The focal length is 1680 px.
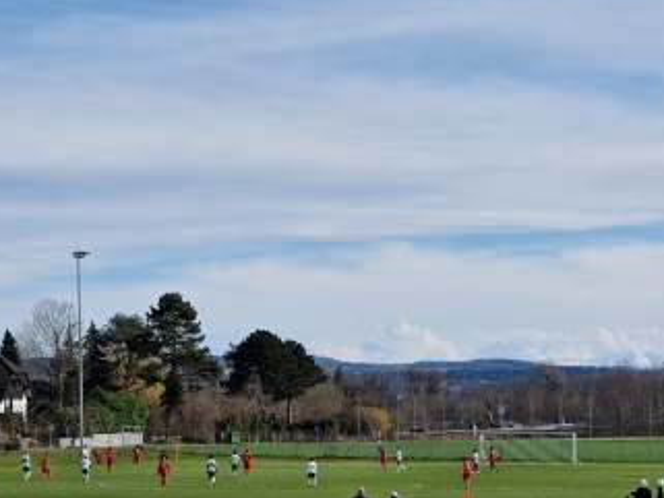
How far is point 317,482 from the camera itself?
250ft

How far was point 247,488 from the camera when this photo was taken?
70.2 meters

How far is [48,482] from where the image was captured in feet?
255

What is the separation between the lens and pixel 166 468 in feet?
241

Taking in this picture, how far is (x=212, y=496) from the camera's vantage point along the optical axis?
6274cm
